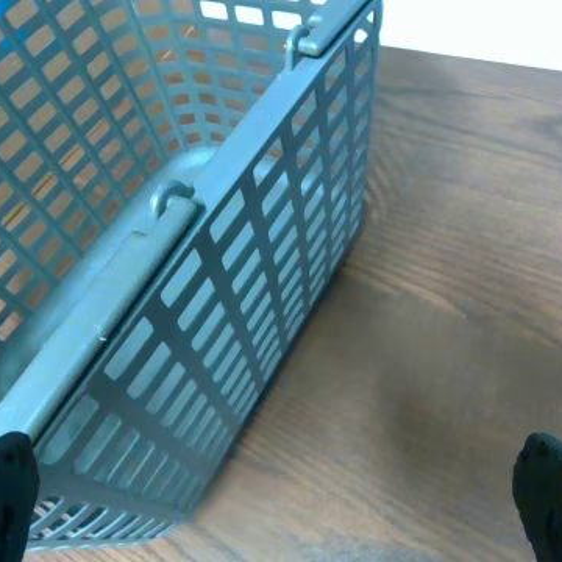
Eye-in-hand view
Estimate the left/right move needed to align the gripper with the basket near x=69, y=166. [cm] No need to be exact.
Left: 18 centimeters
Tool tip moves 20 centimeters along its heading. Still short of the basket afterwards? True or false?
True
